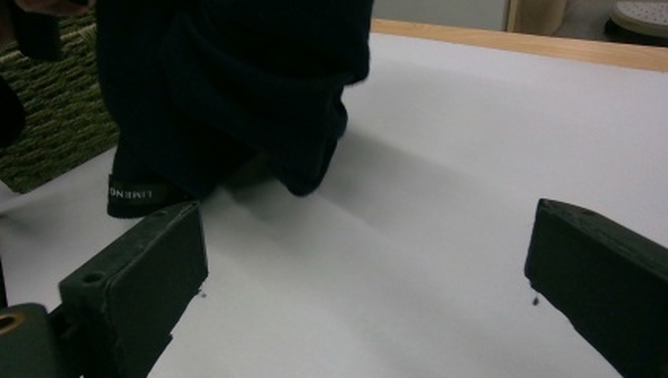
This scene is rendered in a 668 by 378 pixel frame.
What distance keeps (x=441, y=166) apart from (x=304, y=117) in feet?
0.400

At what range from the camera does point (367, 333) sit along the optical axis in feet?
0.605

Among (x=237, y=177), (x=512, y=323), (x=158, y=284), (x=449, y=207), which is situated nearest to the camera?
(x=158, y=284)

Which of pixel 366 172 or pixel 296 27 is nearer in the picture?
pixel 296 27

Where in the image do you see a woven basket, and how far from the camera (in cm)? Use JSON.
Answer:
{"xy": [55, 133], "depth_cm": 35.9}

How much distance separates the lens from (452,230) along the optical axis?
221 mm

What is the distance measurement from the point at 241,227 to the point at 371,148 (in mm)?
128

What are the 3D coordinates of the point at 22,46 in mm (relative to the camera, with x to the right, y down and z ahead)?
(-217, -99, 238)

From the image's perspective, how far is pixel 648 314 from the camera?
0.202 ft

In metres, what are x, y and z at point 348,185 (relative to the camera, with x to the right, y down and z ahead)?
(0.012, -0.003, 0.272)

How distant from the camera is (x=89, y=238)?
28.7 cm

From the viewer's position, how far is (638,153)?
236 mm

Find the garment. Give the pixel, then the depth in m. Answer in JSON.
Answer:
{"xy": [238, 81], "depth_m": 0.198}

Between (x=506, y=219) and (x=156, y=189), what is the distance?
0.838ft

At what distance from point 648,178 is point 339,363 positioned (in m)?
0.226

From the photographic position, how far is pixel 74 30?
347 mm

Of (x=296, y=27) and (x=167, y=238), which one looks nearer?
(x=167, y=238)

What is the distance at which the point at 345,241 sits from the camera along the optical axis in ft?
0.761

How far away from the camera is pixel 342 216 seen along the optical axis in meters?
0.249
